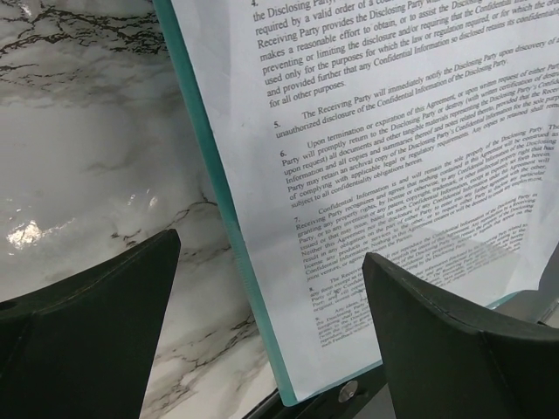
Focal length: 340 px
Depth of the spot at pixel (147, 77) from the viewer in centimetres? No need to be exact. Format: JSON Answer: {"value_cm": 16}
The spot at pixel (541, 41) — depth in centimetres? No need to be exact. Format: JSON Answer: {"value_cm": 17}
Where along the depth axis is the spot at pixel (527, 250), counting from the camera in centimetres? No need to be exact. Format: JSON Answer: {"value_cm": 24}
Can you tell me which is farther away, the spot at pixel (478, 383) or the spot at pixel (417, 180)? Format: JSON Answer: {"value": "spot at pixel (417, 180)"}
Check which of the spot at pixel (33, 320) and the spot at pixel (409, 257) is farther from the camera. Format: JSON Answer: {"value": "spot at pixel (409, 257)"}
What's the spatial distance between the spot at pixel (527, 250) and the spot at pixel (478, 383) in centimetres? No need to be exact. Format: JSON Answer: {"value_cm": 23}
